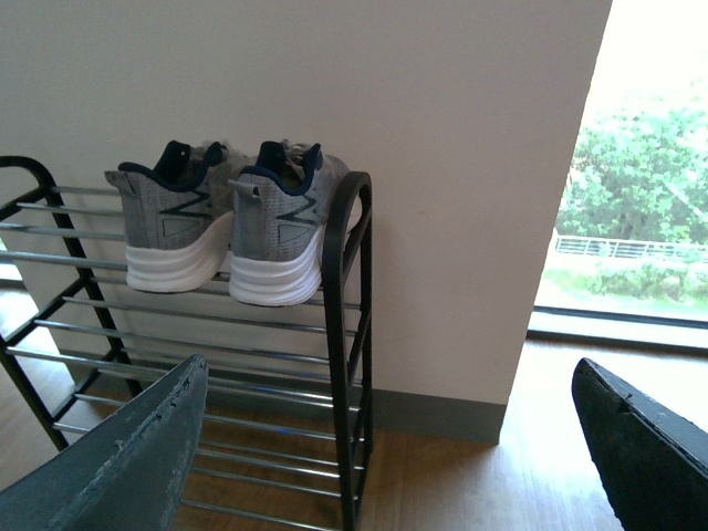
> the spot at (x=517, y=323) further than 19 in from cam
Options: Yes | No
Yes
> Which lies at the greater depth: the spot at (x=310, y=466) or the spot at (x=395, y=55)?
Options: the spot at (x=395, y=55) | the spot at (x=310, y=466)
the spot at (x=310, y=466)
> The spot at (x=44, y=216) to the spot at (x=517, y=323), how far?
Options: 4.9 in | 15.7 in | 8.8 in | 28.2 in
28.2 in
> depth from camera for the spot at (x=149, y=66)
Options: 21.0 in | 31.7 in
21.0 in
